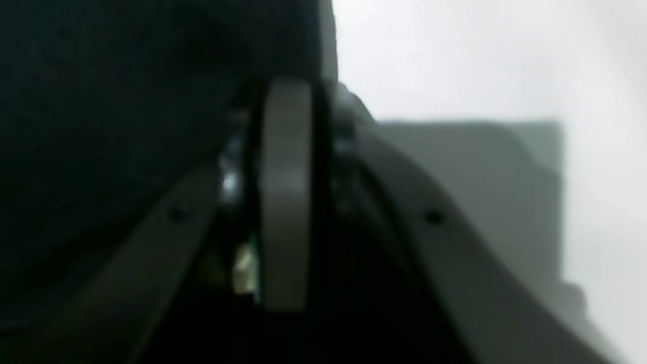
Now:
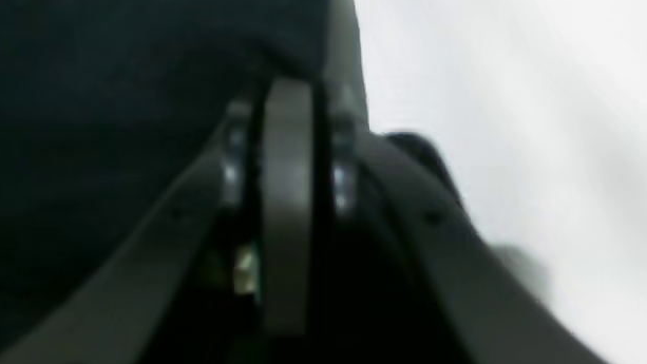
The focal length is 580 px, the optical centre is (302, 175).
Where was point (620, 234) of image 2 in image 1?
out of view
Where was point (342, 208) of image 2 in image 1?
on the gripper
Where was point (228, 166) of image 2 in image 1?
on the gripper
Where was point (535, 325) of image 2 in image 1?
on the gripper
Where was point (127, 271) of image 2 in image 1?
on the gripper
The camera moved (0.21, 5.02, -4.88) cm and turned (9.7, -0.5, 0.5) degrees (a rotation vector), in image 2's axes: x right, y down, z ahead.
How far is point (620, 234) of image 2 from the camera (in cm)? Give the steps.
In image 1: out of view, so can't triangulate
Depth: about 15.4 cm
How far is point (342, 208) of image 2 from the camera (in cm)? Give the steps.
In image 1: it moves with the camera, so can't triangulate
Depth: about 9.5 cm
